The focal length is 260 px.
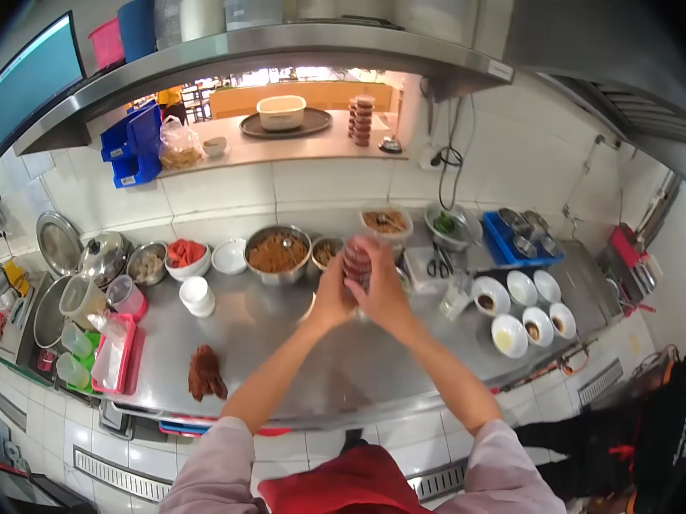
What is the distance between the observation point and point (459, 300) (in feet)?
2.54

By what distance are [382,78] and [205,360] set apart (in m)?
3.52

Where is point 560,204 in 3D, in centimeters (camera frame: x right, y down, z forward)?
(130.9, -33.6, 116.4)

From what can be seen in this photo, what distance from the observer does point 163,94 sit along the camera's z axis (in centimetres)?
226.9

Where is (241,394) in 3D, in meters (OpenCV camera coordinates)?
(-0.164, 0.221, 0.362)

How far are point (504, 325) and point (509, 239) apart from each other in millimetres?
369

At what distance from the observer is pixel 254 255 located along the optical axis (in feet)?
2.64

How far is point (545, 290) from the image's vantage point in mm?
885

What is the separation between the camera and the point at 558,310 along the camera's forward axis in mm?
824

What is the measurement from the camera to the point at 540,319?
0.77 meters

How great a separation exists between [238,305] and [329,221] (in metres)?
0.41

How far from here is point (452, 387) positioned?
34.0 centimetres

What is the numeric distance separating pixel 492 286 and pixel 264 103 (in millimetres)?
1163

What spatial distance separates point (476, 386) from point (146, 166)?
40.47 inches

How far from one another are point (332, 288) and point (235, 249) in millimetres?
577

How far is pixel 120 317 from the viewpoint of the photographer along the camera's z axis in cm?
63.1

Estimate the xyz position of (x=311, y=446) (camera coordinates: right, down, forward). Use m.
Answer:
(-0.172, 1.068, 1.199)

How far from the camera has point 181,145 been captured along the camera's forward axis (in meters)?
0.70
